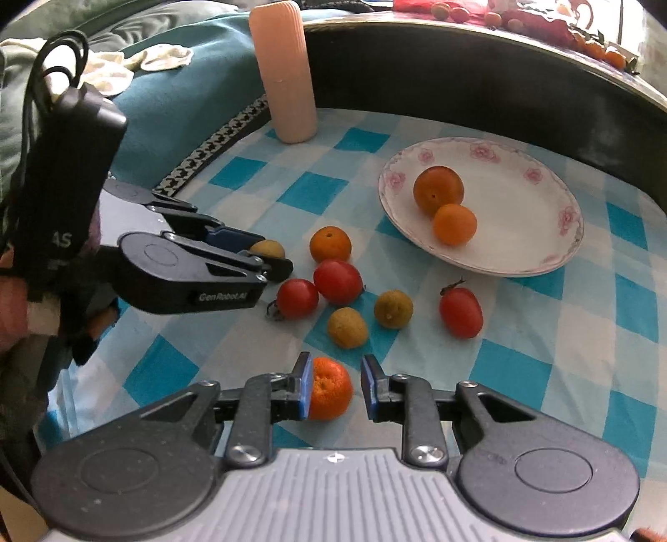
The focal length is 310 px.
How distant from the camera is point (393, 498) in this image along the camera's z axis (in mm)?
45

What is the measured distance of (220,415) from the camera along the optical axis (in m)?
0.088

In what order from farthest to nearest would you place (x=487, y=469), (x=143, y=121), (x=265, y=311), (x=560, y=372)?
(x=143, y=121) > (x=265, y=311) > (x=560, y=372) > (x=487, y=469)

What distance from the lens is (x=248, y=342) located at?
0.208m

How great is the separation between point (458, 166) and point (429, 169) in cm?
7.1

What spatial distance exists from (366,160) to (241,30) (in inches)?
11.55

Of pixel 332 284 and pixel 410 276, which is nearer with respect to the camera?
pixel 332 284

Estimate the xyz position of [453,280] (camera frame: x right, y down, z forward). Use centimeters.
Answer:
(8.6, -0.7, 21.3)

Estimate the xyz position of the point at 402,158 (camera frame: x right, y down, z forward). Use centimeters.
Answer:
(6.3, -12.0, 26.1)

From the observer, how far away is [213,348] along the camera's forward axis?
0.684 feet

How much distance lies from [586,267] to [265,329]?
264 millimetres

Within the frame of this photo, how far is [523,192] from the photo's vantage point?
24.3cm

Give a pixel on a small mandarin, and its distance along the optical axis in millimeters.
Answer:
(329,394), 155 millimeters

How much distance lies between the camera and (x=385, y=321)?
192mm

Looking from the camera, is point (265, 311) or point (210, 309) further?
point (265, 311)

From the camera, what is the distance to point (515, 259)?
0.204 meters

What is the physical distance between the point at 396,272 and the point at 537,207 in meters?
0.150

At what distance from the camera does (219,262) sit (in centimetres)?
15.7
